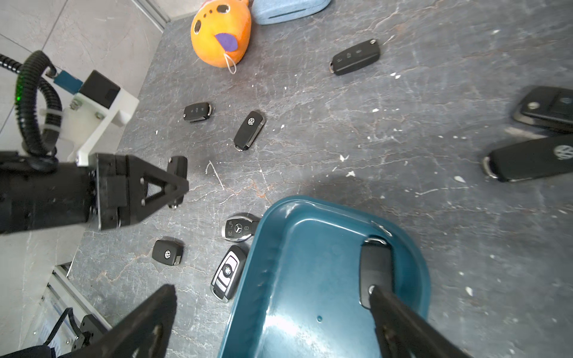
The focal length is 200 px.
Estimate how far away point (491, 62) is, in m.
0.234
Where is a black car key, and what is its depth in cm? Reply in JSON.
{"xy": [363, 54], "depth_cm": 28.4}
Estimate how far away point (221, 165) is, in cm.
36.8
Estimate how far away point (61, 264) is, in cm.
53.9
